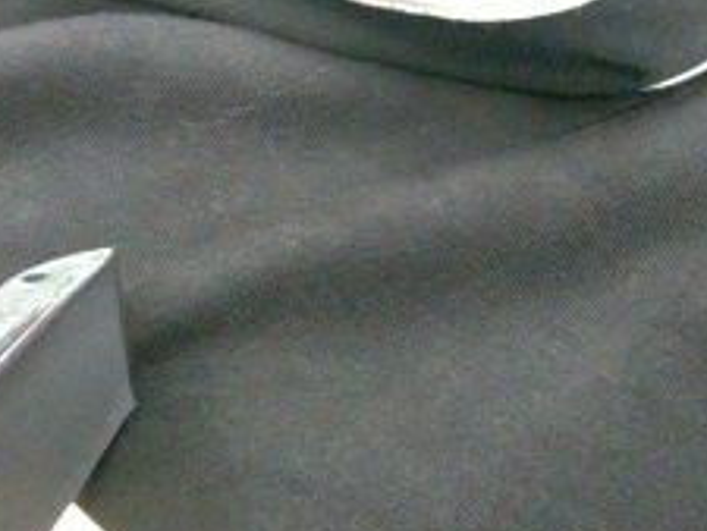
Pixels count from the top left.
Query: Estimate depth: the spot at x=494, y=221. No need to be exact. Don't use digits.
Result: four inches
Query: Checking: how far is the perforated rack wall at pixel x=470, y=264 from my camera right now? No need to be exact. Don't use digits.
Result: not in frame
